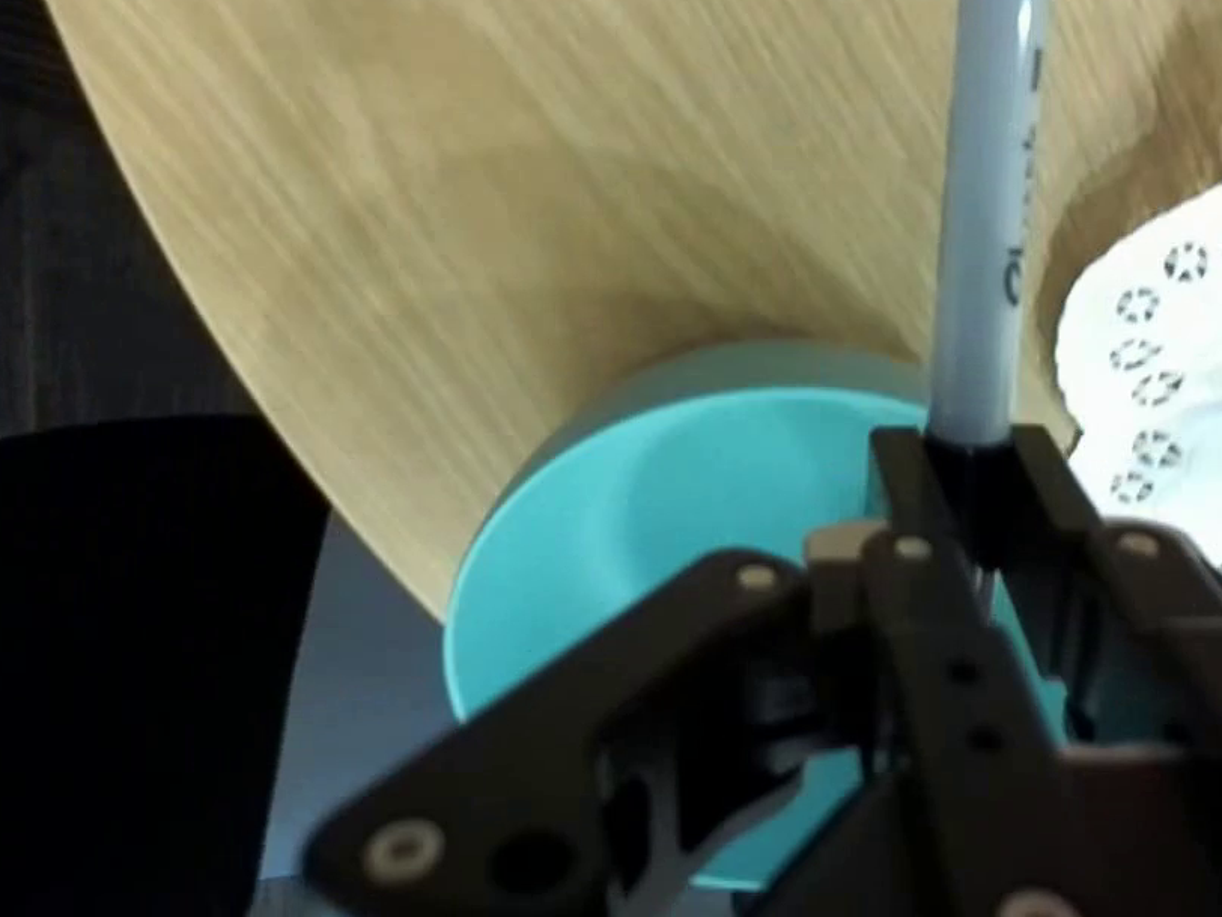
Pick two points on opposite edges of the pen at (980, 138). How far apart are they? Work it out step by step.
Actual span ≈ 1.1 cm
Opposite edges: (948, 136), (1035, 143)
Apparent span = √((1035 − 948)² + (143 − 136)²) = 87 px
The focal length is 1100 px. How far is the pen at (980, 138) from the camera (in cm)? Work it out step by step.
Depth = focal length × actual span / apparent span = 1100 × 1.1 / 87 = 13.9 cm
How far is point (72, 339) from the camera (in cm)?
112.9
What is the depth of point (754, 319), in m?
0.29
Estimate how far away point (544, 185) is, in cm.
26.8
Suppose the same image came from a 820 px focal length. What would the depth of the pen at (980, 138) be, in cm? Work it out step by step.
Depth = focal length × actual span / apparent span = 820 × 1.1 / 87 = 10.4 cm
